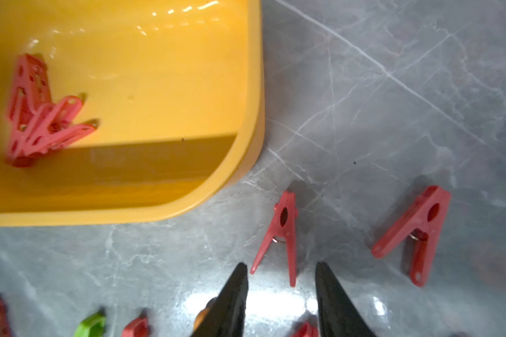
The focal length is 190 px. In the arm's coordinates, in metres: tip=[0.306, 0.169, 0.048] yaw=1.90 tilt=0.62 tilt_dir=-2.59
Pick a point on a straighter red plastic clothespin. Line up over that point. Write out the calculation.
Straighter red plastic clothespin: at (140, 324)
Spot straight below the gripper: (284, 251)
Error right in the image: about -0.101 m
Error up in the image: about -0.049 m
Image right, in the arm's axes = (cos(yaw), sin(yaw)) = (cos(1.90), sin(1.90)) = (-0.323, 0.946)
Image up, in the arm's axes = (-sin(yaw), cos(yaw)) = (-0.946, -0.323)
Move = error right * image right + error up * image up = -0.101 * (-0.323, 0.946) + (-0.049) * (-0.946, -0.323) = (0.079, -0.080) m
Target = tip + move = (0.306, 0.169) + (0.079, -0.080) = (0.385, 0.089) m
Distance to move = sqrt(0.079^2 + (-0.080)^2) = 0.112 m
Lined up before the move (within 0.02 m)? 0.112 >= 0.02, so no
